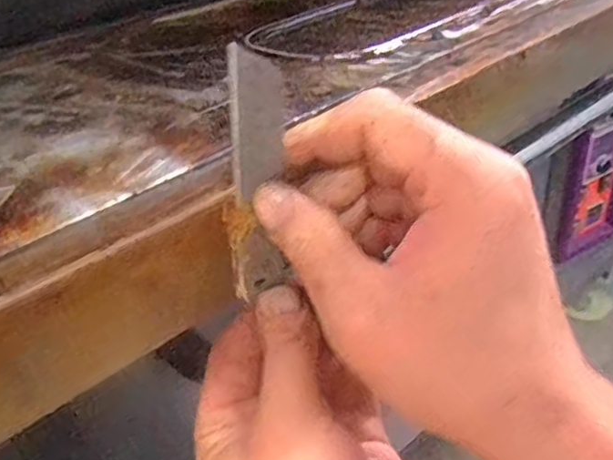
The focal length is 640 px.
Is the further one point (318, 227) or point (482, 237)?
point (318, 227)

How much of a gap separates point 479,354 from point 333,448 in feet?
0.214

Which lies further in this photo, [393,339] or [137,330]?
[137,330]

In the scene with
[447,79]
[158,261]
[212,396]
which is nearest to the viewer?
[158,261]

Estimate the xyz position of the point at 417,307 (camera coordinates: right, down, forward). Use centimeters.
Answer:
(3.4, 2.4, 19.7)

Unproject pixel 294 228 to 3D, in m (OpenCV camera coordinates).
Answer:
(-0.004, -0.001, 0.224)

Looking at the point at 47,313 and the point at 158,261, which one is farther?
the point at 158,261

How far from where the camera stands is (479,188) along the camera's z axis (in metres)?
0.193

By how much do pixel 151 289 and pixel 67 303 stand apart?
2.9 cm

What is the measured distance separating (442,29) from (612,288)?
1162mm

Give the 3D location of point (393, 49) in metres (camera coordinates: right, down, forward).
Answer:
(0.049, -0.102, 0.360)

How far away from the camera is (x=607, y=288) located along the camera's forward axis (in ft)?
4.423

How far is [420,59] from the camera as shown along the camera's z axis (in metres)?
0.341

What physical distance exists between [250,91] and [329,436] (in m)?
0.124

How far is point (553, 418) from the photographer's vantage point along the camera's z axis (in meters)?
0.204

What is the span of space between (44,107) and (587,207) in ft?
3.579

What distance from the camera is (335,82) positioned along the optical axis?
31.8cm

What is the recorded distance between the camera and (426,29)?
0.380 meters

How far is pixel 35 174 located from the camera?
0.259 m

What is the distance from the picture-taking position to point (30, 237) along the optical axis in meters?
0.219

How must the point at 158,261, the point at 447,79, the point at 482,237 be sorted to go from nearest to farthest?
the point at 482,237, the point at 158,261, the point at 447,79

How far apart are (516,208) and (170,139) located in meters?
0.151

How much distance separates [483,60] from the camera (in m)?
0.332
